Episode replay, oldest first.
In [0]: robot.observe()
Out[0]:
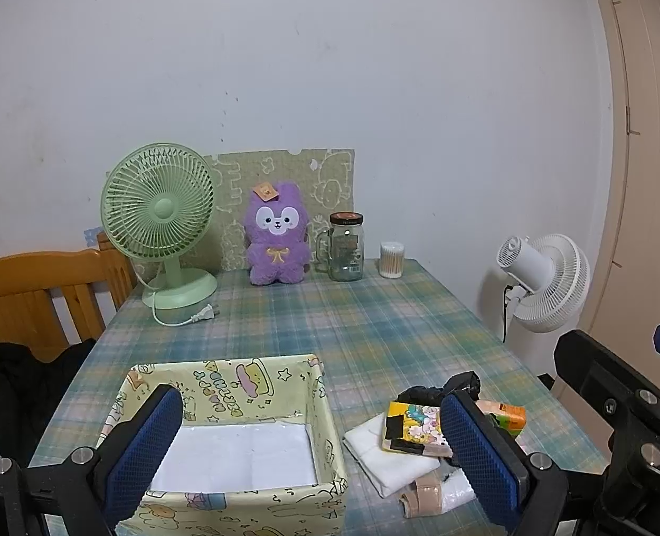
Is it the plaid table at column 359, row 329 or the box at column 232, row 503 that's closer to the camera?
The box
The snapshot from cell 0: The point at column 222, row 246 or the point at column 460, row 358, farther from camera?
The point at column 222, row 246
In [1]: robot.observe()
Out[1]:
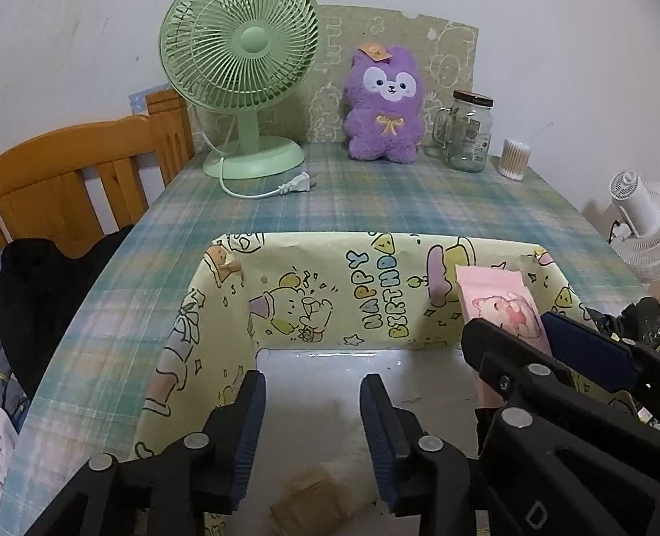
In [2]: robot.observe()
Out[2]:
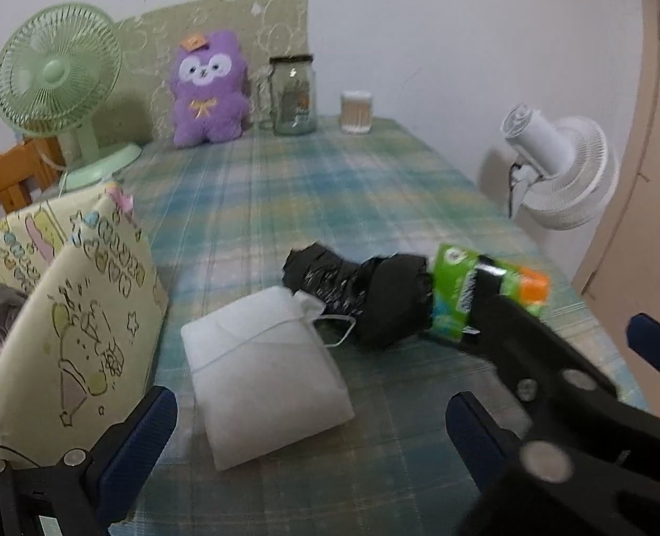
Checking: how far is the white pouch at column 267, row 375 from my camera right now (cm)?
Roughly 14.5 cm
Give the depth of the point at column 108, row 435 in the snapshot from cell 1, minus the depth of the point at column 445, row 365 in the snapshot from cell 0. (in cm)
-28.3 cm
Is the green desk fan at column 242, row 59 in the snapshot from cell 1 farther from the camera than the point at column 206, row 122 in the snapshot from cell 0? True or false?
False
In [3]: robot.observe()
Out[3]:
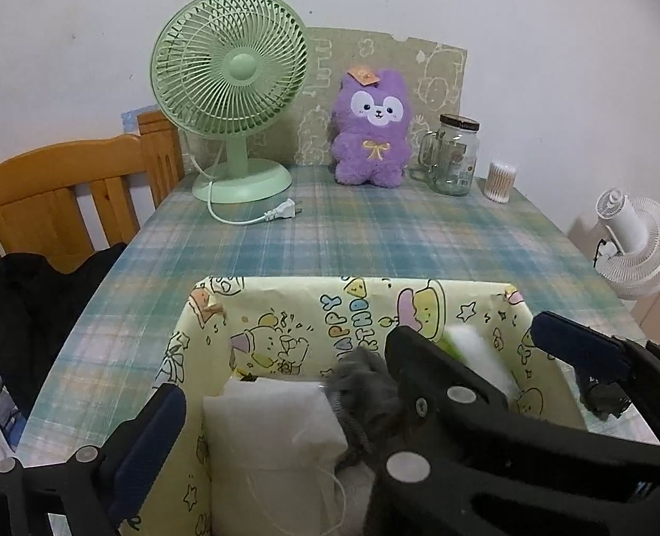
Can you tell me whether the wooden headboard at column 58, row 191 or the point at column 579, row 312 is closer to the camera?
The point at column 579, row 312
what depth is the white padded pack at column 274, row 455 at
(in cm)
Roughly 12.6 cm
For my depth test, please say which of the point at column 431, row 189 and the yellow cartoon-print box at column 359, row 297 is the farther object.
The point at column 431, row 189
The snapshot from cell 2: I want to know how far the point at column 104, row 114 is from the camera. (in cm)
Roughly 49.3 cm
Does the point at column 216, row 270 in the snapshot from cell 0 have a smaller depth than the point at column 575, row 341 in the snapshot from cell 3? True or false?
False
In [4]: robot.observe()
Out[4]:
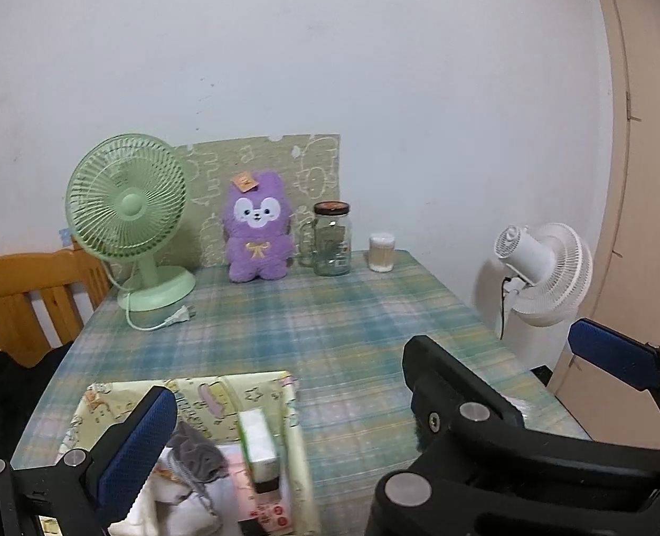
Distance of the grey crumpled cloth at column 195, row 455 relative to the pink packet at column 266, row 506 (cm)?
Roughly 7.4 cm
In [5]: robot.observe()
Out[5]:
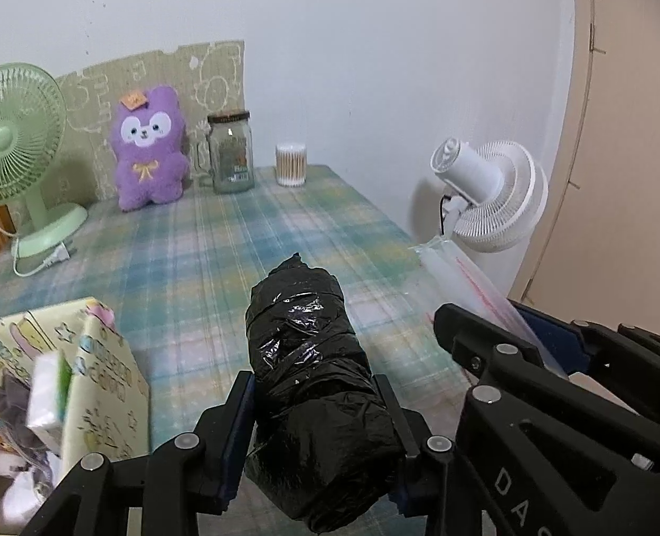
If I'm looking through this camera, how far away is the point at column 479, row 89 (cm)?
Roughly 72.9 cm
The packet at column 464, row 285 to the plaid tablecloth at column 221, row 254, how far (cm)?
Roughly 31.4 cm
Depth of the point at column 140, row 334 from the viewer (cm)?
Roughly 26.4 cm
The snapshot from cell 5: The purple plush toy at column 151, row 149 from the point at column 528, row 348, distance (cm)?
Roughly 56.0 cm
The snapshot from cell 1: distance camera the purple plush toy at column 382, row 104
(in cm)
Roughly 47.9 cm
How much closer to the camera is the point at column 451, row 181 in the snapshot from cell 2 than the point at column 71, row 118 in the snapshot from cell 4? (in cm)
11.4 cm
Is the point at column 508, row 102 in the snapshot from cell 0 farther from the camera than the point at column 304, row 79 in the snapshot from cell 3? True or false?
True
